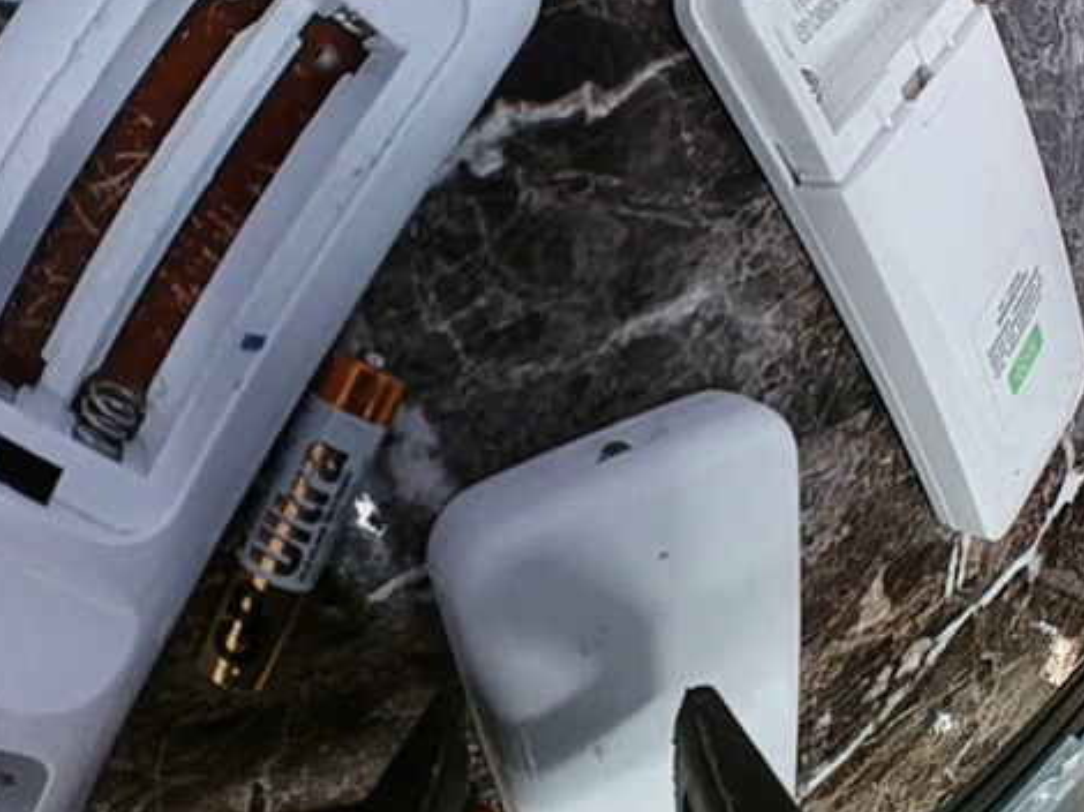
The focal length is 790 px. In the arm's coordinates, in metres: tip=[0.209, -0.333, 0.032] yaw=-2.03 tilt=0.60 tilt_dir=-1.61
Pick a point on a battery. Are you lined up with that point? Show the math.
Battery: at (354, 400)
Where the gripper would land if lowered vertically: (575, 723)
Error right in the picture: about -0.021 m
Error up in the picture: about 0.045 m
Picture right, in the arm's axes = (cos(yaw), sin(yaw)) = (cos(-2.03), sin(-2.03)) = (-0.443, -0.896)
Picture up, in the arm's axes = (-sin(yaw), cos(yaw)) = (0.896, -0.443)
Move = error right * picture right + error up * picture up = -0.021 * (-0.443, -0.896) + 0.045 * (0.896, -0.443) = (0.050, -0.001) m
Goal = tip + move = (0.209, -0.333) + (0.050, -0.001) = (0.259, -0.334) m
Length of the move = sqrt(0.050^2 + (-0.001)^2) = 0.050 m
Lined up (within 0.02 m)? 0.050 >= 0.02, so no
